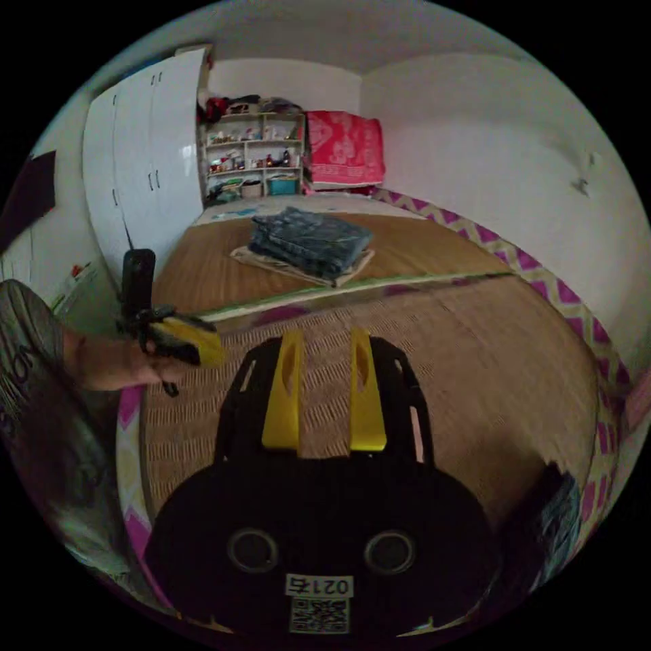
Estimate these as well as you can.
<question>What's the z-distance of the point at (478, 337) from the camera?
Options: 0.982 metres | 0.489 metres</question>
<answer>0.489 metres</answer>
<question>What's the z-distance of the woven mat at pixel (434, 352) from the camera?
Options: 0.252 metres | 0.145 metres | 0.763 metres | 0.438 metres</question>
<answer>0.438 metres</answer>
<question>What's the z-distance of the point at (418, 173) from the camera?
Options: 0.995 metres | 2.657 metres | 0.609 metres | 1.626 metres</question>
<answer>1.626 metres</answer>
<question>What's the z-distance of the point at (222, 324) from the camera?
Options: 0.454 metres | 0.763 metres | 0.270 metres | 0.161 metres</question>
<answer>0.454 metres</answer>
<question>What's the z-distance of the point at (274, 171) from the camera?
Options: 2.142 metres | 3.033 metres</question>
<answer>2.142 metres</answer>
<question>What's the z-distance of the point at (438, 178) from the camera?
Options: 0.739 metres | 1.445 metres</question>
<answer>1.445 metres</answer>
